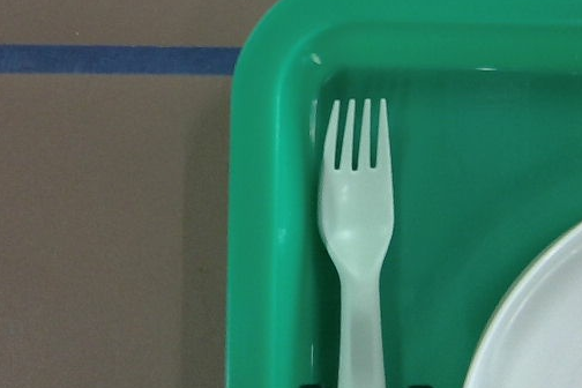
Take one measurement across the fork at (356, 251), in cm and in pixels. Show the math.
Physical span ~ 1.9 cm
Endpoints: (327, 251), (387, 251)
Apparent span = 387 - 327 = 60 px
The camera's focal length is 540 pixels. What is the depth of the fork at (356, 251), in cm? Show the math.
Distance = focal length * physical span / apparent span = 540 * 1.9 / 60 = 17.1 cm
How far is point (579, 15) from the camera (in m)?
0.15
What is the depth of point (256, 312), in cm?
15.7
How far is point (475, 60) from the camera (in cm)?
17.9
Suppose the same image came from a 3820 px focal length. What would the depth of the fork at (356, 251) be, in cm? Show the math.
Distance = focal length * physical span / apparent span = 3820 * 1.9 / 60 = 121.0 cm
